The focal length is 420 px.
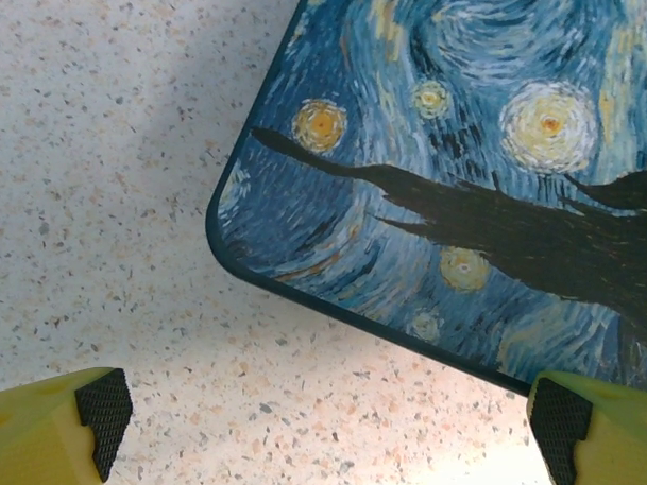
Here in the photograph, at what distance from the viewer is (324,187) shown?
0.343 feet

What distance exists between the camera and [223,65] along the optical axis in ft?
0.59

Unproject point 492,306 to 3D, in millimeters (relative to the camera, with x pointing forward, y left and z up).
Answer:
(97, -40, -15)

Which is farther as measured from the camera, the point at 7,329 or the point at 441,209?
the point at 7,329

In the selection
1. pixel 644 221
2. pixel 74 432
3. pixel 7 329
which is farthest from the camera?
pixel 7 329

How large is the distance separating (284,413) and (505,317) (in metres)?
0.10

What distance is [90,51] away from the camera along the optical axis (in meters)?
0.18

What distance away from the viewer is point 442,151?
104 mm

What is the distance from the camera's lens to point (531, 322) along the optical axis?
9.6cm

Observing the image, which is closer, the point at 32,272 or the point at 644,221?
the point at 644,221

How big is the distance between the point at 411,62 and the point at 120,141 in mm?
129

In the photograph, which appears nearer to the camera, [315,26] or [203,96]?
[315,26]

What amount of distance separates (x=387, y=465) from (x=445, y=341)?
3.57 inches

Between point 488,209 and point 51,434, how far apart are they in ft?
0.33

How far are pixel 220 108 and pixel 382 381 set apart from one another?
13.2 centimetres

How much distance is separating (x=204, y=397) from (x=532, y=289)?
127 millimetres

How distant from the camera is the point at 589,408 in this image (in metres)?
0.07

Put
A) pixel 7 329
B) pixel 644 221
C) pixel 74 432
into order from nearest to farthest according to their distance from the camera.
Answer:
pixel 74 432
pixel 644 221
pixel 7 329

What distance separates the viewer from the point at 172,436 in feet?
0.53

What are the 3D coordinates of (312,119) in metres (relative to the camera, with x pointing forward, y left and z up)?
(0.107, 0.003, 0.032)

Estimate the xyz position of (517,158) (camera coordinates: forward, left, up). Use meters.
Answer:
(0.102, -0.048, 0.021)

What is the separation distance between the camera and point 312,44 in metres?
0.11

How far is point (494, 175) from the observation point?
0.10 metres
